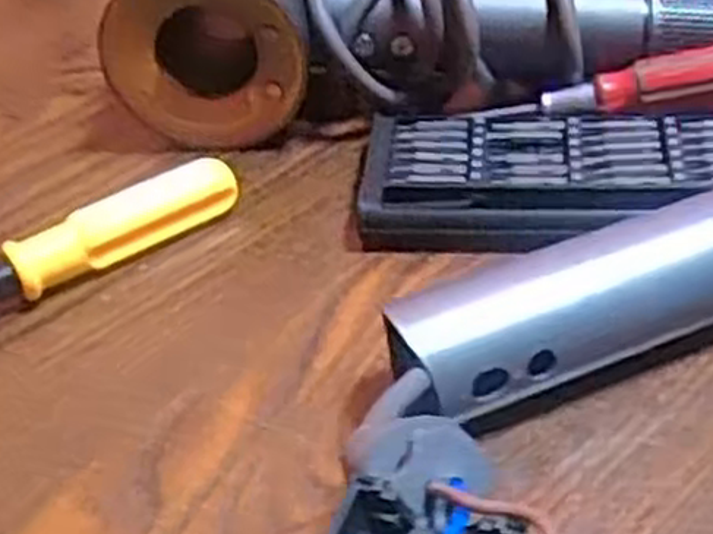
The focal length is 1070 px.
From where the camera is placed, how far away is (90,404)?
0.328 m

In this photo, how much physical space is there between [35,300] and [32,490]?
7.9cm

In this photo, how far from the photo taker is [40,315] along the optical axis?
0.359m

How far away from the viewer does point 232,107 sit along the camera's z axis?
1.360 feet

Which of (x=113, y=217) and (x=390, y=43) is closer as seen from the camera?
(x=113, y=217)

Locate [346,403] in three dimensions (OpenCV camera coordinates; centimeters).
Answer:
(-0.3, 4.1, 32.2)

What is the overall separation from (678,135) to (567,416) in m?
0.133

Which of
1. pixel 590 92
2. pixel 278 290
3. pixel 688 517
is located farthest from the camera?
pixel 590 92

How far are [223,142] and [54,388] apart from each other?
130 mm

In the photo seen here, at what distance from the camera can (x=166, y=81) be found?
1.355ft

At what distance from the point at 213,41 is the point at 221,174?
5.3 centimetres

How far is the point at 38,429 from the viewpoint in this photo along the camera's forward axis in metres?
0.323

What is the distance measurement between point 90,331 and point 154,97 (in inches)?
4.18

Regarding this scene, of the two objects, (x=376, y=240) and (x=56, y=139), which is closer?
(x=376, y=240)

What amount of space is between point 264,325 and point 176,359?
0.098 ft

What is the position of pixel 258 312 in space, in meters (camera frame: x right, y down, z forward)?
(-0.032, 0.015, 0.353)

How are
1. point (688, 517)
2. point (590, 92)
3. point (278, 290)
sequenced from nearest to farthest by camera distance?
1. point (688, 517)
2. point (278, 290)
3. point (590, 92)

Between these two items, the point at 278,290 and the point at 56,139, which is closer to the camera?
the point at 278,290

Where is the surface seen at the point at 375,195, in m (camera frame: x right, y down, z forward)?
(0.007, -0.025, 0.372)

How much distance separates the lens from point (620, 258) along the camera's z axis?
0.310m

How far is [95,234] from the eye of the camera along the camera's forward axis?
36.6cm

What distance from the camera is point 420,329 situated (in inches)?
11.60

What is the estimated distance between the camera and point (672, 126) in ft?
1.278
